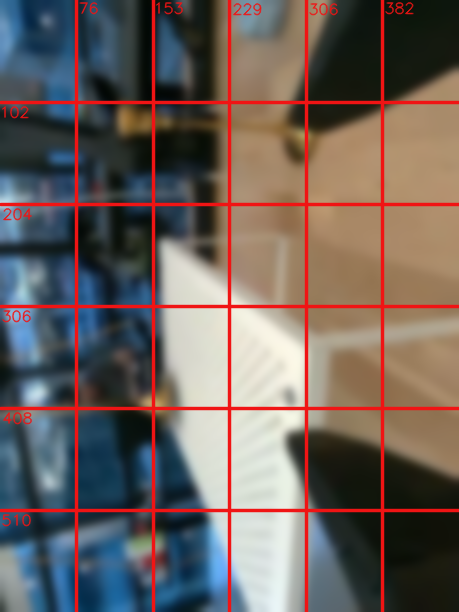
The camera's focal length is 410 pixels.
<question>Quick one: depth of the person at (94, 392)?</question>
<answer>282 centimetres.</answer>
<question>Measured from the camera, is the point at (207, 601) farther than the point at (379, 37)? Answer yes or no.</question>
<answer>Yes.</answer>
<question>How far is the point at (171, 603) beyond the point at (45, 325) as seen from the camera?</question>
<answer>64 centimetres.</answer>
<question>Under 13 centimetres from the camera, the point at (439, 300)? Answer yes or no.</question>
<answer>No.</answer>
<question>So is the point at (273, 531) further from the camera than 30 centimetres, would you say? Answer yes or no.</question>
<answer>No.</answer>
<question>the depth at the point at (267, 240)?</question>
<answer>56 centimetres.</answer>
